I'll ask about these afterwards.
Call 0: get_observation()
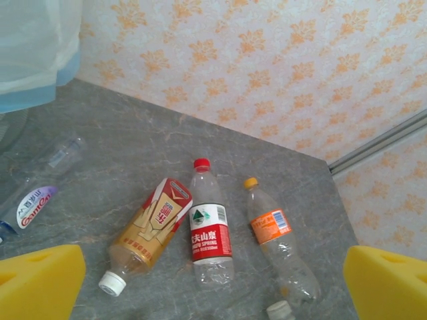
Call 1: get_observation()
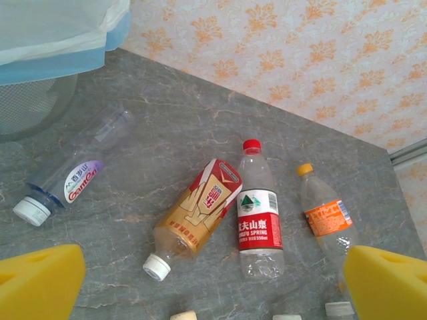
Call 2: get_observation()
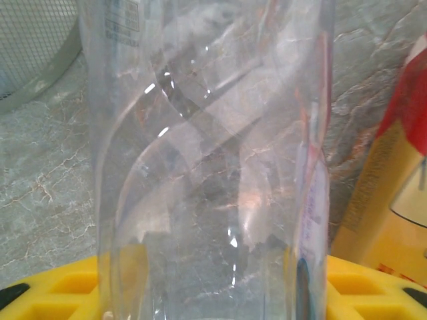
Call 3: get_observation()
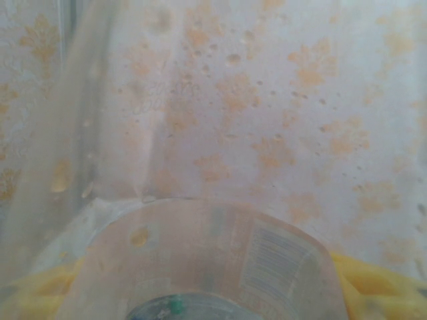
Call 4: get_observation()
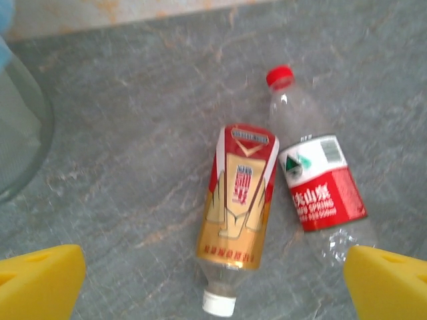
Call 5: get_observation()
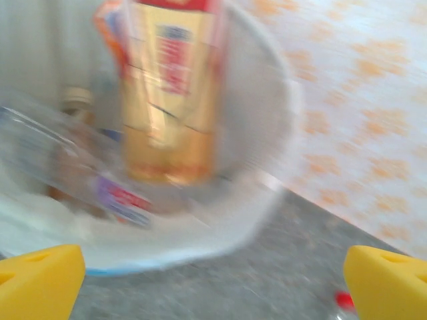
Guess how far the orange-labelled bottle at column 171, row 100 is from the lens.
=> Roughly 151 mm.
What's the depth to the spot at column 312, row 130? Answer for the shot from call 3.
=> Roughly 318 mm.
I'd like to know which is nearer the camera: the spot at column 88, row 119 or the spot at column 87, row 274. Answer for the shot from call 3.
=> The spot at column 87, row 274.
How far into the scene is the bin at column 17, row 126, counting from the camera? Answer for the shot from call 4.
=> Roughly 270 mm.
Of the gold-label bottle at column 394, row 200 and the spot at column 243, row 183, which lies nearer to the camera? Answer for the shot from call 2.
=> The gold-label bottle at column 394, row 200.
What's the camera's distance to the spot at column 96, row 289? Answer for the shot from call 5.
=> Roughly 350 mm.
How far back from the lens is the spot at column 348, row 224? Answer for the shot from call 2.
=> Roughly 134 mm.
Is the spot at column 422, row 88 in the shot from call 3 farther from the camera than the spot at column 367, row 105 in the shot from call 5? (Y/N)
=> N.
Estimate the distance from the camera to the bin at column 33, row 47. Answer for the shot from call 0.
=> Roughly 214 mm.
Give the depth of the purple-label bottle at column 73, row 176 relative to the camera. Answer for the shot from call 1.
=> Roughly 297 mm.
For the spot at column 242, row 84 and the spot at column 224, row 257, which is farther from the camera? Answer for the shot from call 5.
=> The spot at column 224, row 257.
